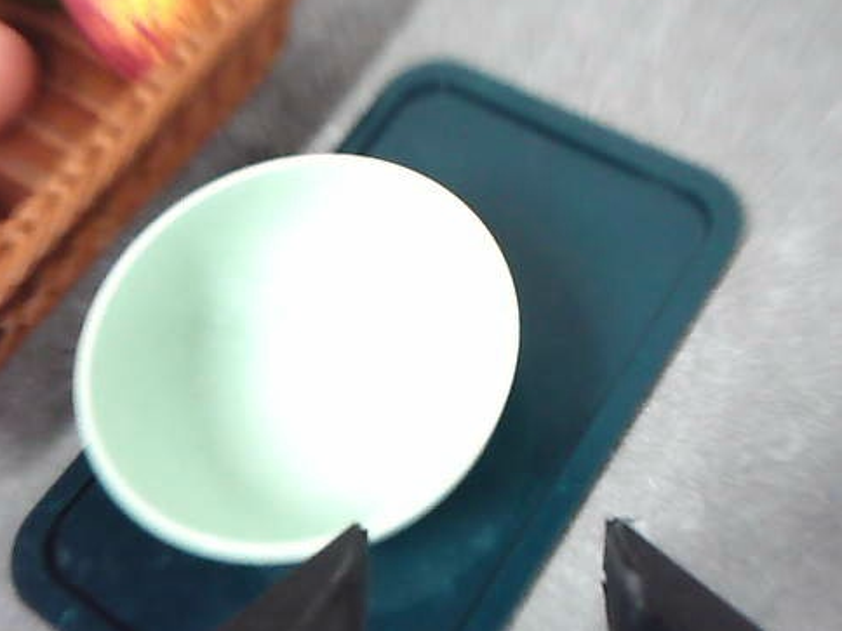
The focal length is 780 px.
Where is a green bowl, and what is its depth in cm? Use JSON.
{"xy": [300, 345], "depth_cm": 28.7}
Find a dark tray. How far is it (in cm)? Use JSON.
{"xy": [616, 235], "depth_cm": 30.6}
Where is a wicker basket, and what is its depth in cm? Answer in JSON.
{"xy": [103, 139], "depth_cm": 27.0}
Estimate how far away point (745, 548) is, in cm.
26.0
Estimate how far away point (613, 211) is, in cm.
31.0
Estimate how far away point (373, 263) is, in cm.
27.6
